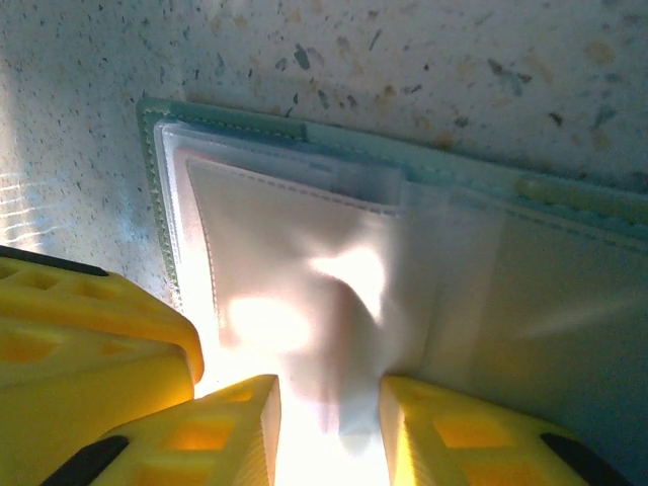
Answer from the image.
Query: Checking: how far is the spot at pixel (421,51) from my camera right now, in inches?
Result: 2.5 in
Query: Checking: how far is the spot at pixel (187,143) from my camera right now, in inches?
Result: 4.1 in
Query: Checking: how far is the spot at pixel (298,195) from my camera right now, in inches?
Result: 3.3 in
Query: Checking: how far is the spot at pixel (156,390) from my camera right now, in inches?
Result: 3.0 in
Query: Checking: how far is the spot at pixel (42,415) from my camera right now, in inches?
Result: 2.4 in
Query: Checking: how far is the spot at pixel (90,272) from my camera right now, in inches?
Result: 4.2 in
